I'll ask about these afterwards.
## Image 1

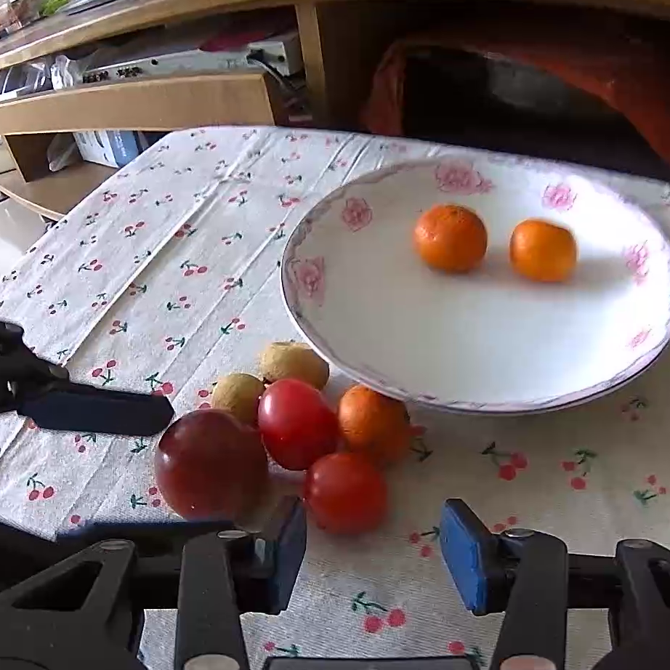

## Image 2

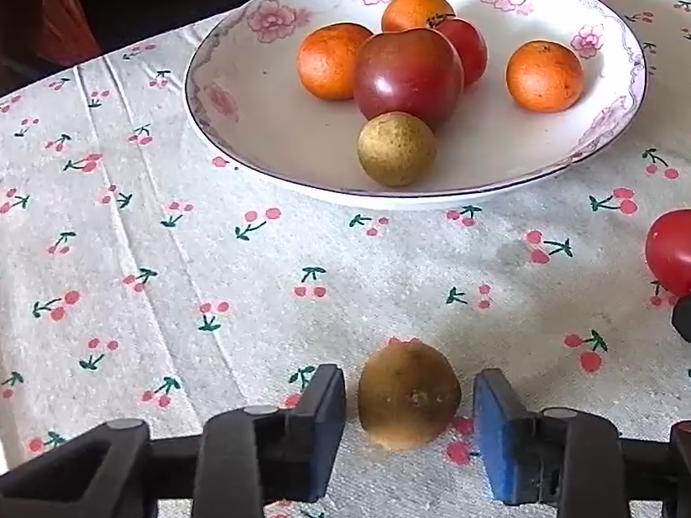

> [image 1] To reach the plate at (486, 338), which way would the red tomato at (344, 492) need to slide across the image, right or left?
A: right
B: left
A: right
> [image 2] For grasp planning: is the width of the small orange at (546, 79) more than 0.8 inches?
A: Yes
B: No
A: Yes
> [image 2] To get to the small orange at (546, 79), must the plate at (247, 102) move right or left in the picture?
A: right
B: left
A: right
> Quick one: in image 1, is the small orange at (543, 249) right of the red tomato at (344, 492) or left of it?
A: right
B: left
A: right
